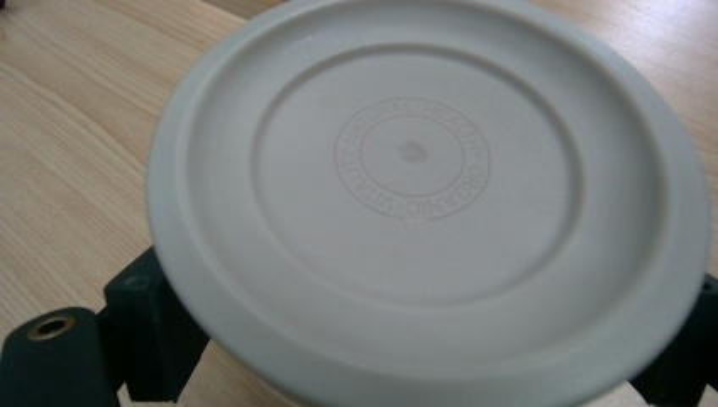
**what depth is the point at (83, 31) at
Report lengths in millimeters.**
Maybe 219 mm.

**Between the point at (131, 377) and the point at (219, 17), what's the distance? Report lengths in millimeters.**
Looks like 214 mm.

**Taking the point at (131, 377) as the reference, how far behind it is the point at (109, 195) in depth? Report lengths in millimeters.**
83 mm, approximately.

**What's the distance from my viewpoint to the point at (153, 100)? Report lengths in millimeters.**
The point at (153, 100) sits about 186 mm away.

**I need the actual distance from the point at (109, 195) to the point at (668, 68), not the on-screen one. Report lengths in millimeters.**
Looks like 277 mm.

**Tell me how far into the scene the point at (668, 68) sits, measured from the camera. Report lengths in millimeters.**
190 mm.

